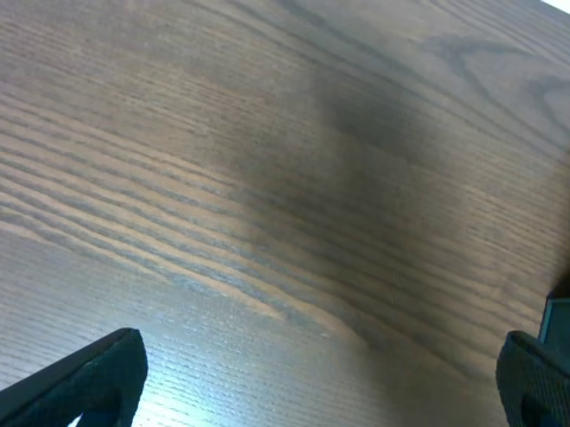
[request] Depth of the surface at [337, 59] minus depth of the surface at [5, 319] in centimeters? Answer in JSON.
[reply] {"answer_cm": 6.3}
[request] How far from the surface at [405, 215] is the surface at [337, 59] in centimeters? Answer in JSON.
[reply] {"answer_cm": 13.3}
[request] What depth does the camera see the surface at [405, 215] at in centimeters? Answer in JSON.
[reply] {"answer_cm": 28.0}
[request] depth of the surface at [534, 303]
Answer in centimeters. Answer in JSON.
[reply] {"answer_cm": 27.9}
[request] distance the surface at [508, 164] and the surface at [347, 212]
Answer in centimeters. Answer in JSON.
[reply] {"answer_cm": 14.7}
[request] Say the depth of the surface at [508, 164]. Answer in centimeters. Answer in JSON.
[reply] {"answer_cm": 30.1}
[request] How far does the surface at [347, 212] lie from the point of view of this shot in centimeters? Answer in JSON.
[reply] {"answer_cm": 27.5}
